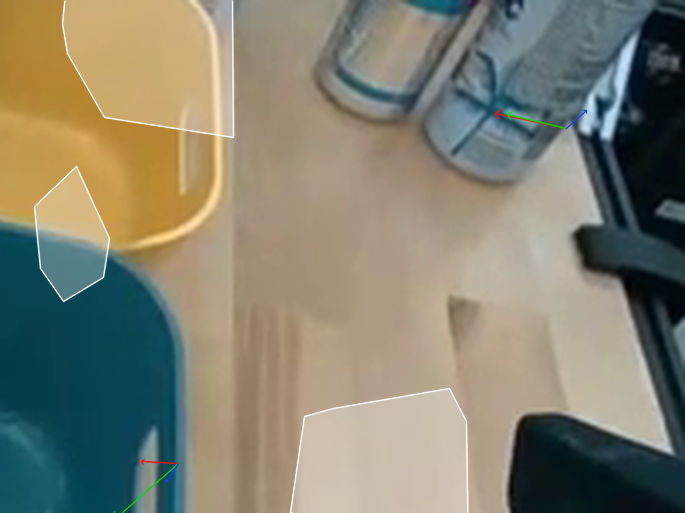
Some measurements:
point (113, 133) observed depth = 447 millimetres.
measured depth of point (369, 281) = 473 millimetres.
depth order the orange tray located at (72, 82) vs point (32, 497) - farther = The orange tray located at (72, 82).
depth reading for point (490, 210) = 539 millimetres.
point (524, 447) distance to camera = 114 millimetres.
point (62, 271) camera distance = 310 millimetres.
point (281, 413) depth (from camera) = 407 millimetres.
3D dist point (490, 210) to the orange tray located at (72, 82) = 208 millimetres.
